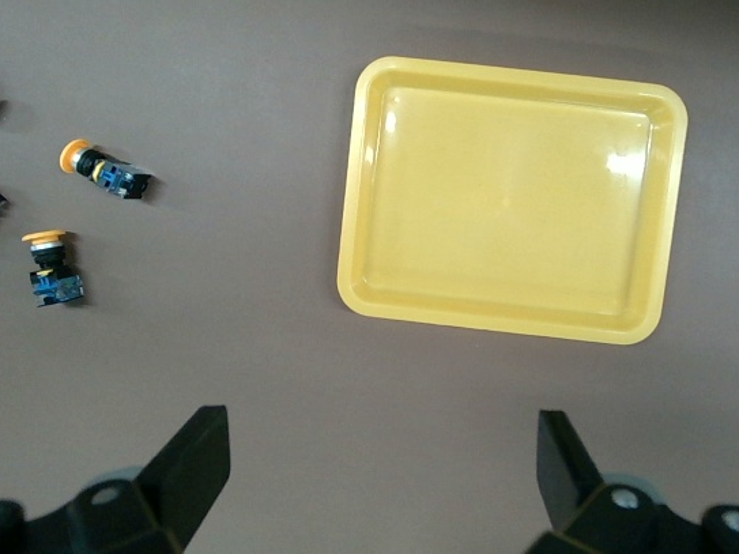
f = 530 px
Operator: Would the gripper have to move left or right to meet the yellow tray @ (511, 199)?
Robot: Right
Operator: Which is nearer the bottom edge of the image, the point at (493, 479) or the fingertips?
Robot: The point at (493, 479)
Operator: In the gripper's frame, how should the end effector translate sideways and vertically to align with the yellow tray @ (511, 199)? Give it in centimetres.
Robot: 10.8 cm right and 4.5 cm up
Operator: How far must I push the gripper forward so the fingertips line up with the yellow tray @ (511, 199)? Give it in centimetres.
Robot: 40.0 cm
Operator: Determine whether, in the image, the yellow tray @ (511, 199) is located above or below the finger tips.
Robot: Above
